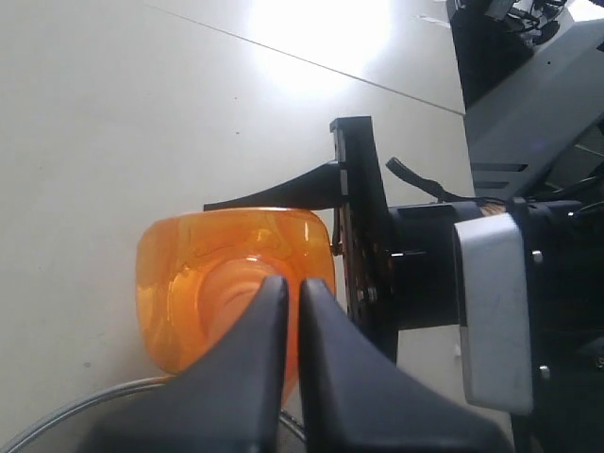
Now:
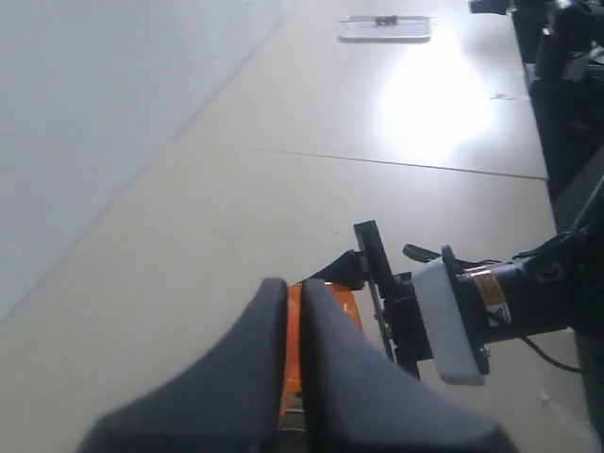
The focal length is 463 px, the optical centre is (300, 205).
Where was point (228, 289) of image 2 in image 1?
[65, 184]
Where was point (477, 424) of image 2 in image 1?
on the gripper
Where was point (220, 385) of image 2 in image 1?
on the gripper
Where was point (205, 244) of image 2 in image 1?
[29, 113]
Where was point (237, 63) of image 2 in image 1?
out of view
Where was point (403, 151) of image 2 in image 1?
[316, 49]
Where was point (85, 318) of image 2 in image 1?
out of view
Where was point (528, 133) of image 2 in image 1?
[445, 62]
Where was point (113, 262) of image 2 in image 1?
out of view
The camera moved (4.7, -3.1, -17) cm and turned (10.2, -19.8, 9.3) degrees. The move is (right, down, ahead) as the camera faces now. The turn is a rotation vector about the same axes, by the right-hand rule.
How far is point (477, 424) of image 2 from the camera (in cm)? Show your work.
In image 1: it moves with the camera, so can't triangulate
Estimated depth ≈ 5.7 cm
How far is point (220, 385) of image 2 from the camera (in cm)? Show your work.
In image 1: it moves with the camera, so can't triangulate
Estimated depth ≈ 6.7 cm
